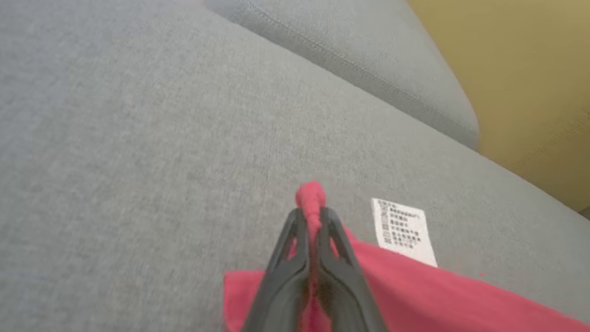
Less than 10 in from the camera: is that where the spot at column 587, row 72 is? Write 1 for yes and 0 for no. 0
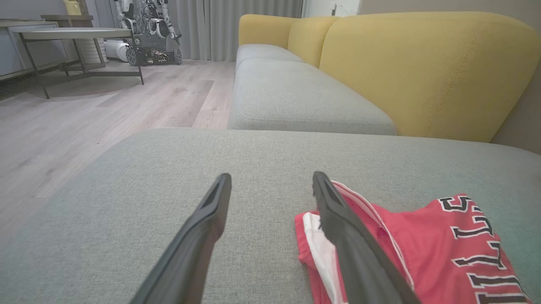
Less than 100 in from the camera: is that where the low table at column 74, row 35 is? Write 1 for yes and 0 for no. 1
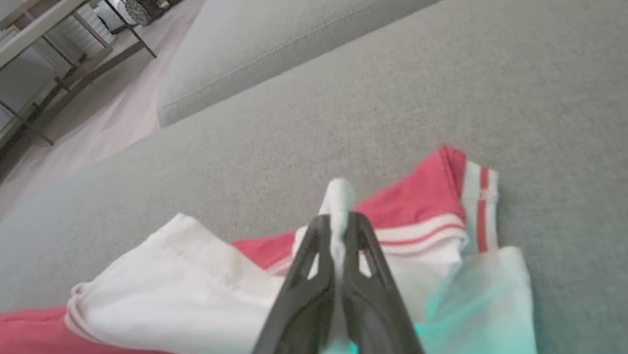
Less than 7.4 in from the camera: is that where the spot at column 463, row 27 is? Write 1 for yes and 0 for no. 0
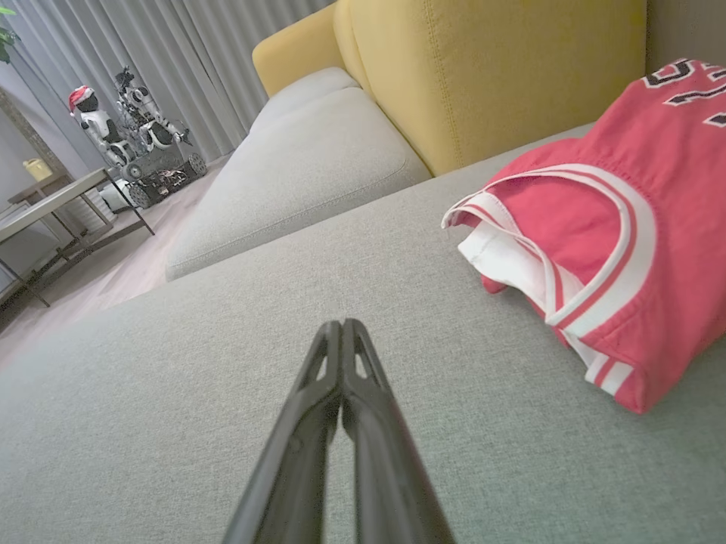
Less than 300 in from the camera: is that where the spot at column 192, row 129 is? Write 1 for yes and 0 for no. 1
